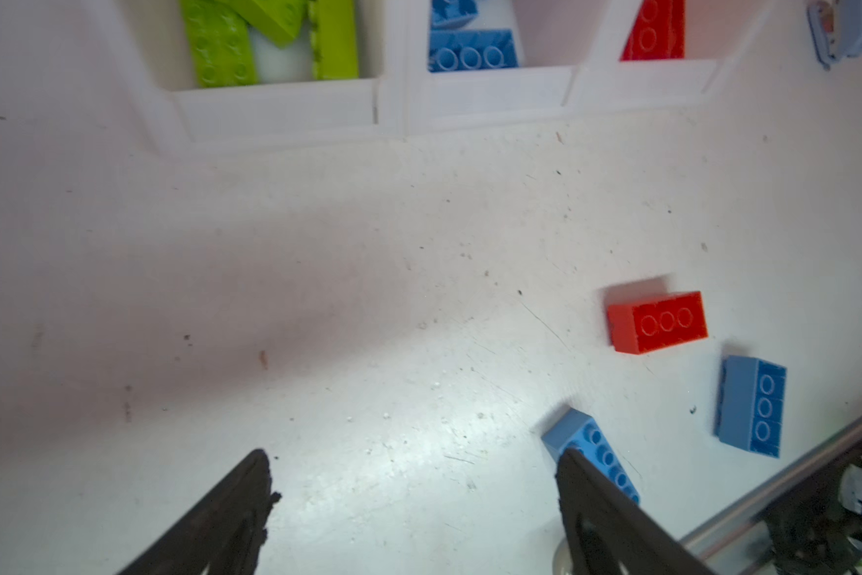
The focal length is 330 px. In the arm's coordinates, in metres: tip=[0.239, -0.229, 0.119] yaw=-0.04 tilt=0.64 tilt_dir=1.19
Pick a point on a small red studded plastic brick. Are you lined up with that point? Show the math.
Small red studded plastic brick: at (654, 323)
Spot straight below the gripper: (366, 398)
Error right in the picture ≈ 0.194 m
Error up in the picture ≈ 0.041 m
Picture right, in the arm's axes = (cos(yaw), sin(yaw)) = (cos(-0.04), sin(-0.04)) = (0.999, -0.040)
Picture up, in the arm's axes = (-sin(yaw), cos(yaw)) = (0.040, 0.999)
Move = error right × picture right + error up × picture up = 0.194 × (0.999, -0.040) + 0.041 × (0.040, 0.999) = (0.195, 0.033) m
Goal = tip + move = (0.239, -0.229) + (0.195, 0.033) = (0.434, -0.196) m
Length of the move = √(0.195² + 0.033²) = 0.198 m
Lined up (within 0.02 m)? 0.198 ≥ 0.02, so no
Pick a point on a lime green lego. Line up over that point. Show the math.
Lime green lego: at (215, 28)
Spot straight below the gripper: (366, 398)
Error right in the picture ≈ -0.088 m
Error up in the picture ≈ 0.193 m
Picture right, in the arm's axes = (cos(yaw), sin(yaw)) = (cos(-0.04), sin(-0.04)) = (0.999, -0.040)
Picture up, in the arm's axes = (-sin(yaw), cos(yaw)) = (0.040, 0.999)
Move = error right × picture right + error up × picture up = -0.088 × (0.999, -0.040) + 0.193 × (0.040, 0.999) = (-0.080, 0.196) m
Goal = tip + move = (0.239, -0.229) + (-0.080, 0.196) = (0.159, -0.033) m
Length of the move = √((-0.080)² + 0.196²) = 0.212 m
Lined up before the move (within 0.02 m)? 0.212 ≥ 0.02, so no
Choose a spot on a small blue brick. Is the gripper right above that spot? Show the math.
Small blue brick: at (752, 379)
Spot straight below the gripper: (366, 398)
Error right in the picture ≈ 0.281 m
Error up in the picture ≈ 0.002 m
Picture right, in the arm's axes = (cos(yaw), sin(yaw)) = (cos(-0.04), sin(-0.04)) = (0.999, -0.040)
Picture up, in the arm's axes = (-sin(yaw), cos(yaw)) = (0.040, 0.999)
Move = error right × picture right + error up × picture up = 0.281 × (0.999, -0.040) + 0.002 × (0.040, 0.999) = (0.281, -0.009) m
Goal = tip + move = (0.239, -0.229) + (0.281, -0.009) = (0.520, -0.238) m
Length of the move = √(0.281² + (-0.009)²) = 0.281 m
Lined up (within 0.02 m)? 0.281 ≥ 0.02, so no
